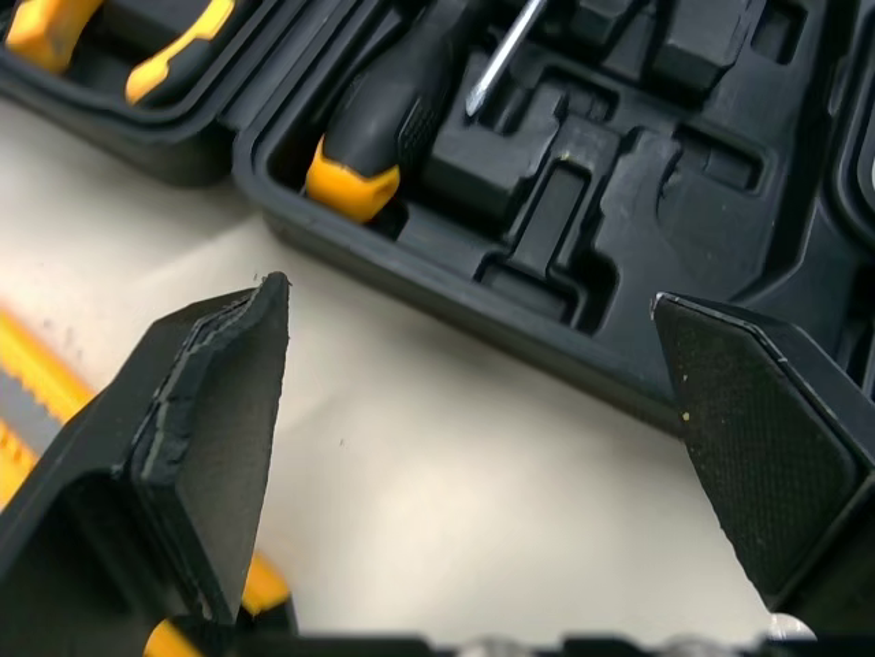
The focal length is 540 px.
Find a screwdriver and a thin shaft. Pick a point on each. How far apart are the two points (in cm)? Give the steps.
Screwdriver: pixel (384, 123), depth ≈ 14.1 cm
Thin shaft: pixel (487, 81), depth ≈ 15.2 cm
Difference across the image ≈ 3.2 cm
Depth difference = 15.2 − 14.1 = 1.1 cm
Total distance = √(difference across the image² + depth difference²) = √(3.2² + 1.1²) = 3.4 cm
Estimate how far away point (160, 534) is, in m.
0.057
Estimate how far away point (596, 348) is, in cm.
12.2
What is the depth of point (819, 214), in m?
0.147
